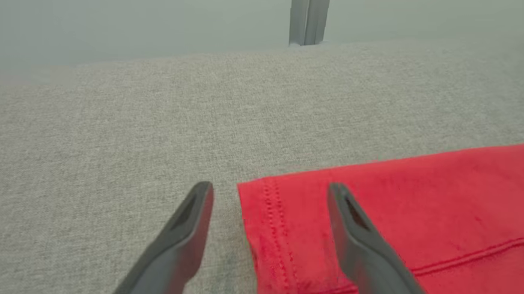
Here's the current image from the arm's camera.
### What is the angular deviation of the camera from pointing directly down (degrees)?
about 48 deg

